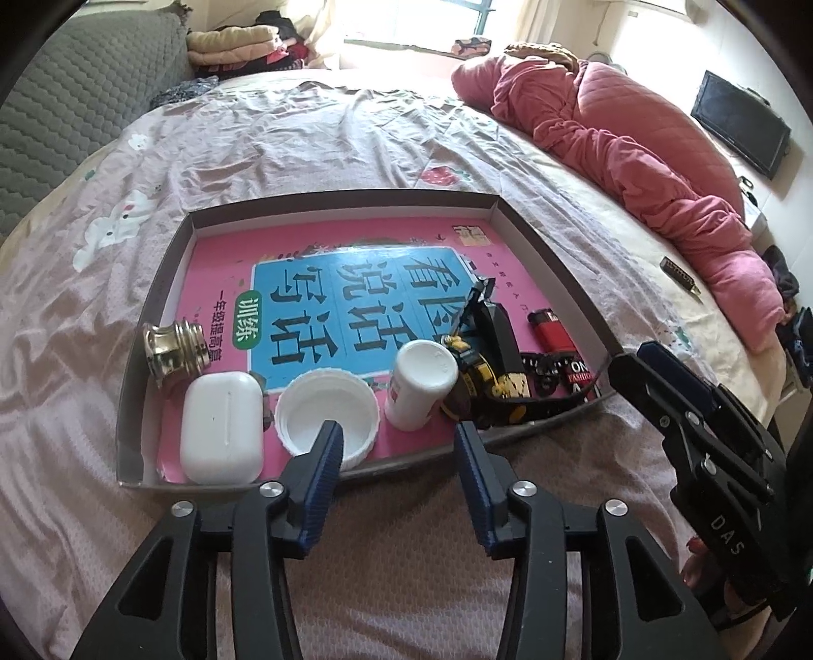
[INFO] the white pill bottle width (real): 2.5cm
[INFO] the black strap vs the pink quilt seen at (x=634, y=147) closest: The black strap
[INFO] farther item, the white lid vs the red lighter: The red lighter
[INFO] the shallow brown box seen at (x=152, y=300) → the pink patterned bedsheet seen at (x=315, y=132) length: 40.2cm
